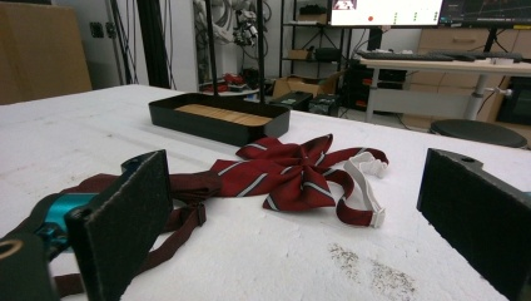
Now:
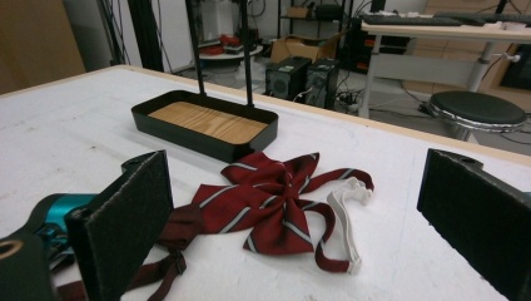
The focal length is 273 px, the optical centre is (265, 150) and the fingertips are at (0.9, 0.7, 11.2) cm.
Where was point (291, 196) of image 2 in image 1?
[308, 164]
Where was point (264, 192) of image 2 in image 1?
[281, 165]
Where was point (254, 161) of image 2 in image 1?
[269, 143]
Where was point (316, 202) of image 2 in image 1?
[333, 169]
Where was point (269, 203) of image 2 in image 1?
[287, 171]
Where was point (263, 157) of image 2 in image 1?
[277, 142]
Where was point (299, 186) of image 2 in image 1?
[315, 159]
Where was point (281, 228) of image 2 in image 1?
[300, 190]
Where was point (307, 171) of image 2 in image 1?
[322, 147]
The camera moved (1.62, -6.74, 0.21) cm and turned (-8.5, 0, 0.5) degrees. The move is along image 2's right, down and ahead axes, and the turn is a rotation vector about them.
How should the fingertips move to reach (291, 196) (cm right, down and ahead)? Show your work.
Match in image 1: (308, 164)
Lens distortion: small
Without the rotation = (308, 164) rotated by (8.5, 0, -0.5) degrees = (308, 123)
Parallax in y = 123 - 196 = -73 px
Pixels from centre = 123 - 150 = -27 px
Depth = (focal length · move down - pixels from centre · move ahead) / parallax = (273 · (-6.74) - (-27) · 0.21) / (-73) = (-1840.02 - (-5.67)) / (-73) = -1834.35 / (-73) = 25.1 cm
Right of the camera = (x - centre x) · depth / focal length = (291 - 265) · 25.1 / 273 = 2.4 cm
Down from the camera = (y - centre y) · depth / focal length = (196 - 150) · 25.1 / 273 = 4.2 cm
From the fingertips = (right, down, depth) - fingertips = (2.4, 4.2, 25.1) - (0.9, 0.7, 11.2) = (1.5, 3.5, 13.9) cm
If I closed now, would that point be between the fingertips? no
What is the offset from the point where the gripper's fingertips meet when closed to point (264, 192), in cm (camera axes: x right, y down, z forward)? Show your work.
Match in image 1: (281, 165)
Lens distortion: small
Without the rotation = (281, 165) rotated by (8.5, 0, -0.5) degrees = (281, 124)
Parallax in y = 124 - 192 = -68 px
Pixels from centre = 124 - 150 = -26 px
Depth = (focal length · move down - pixels from centre · move ahead) / parallax = (273 · (-6.74) - (-26) · 0.21) / (-68) = (-1840.02 - (-5.46)) / (-68) = -1834.56 / (-68) = 27.0 cm
Right of the camera = (x - centre x) · depth / focal length = (264 - 265) · 27.0 / 273 = -0.1 cm
Down from the camera = (y - centre y) · depth / focal length = (192 - 150) · 27.0 / 273 = 4.2 cm
From the fingertips = (right, down, depth) - fingertips = (-0.1, 4.2, 27.0) - (0.9, 0.7, 11.2) = (-1.0, 3.5, 15.8) cm
If I closed now, would that point be between the fingertips? no
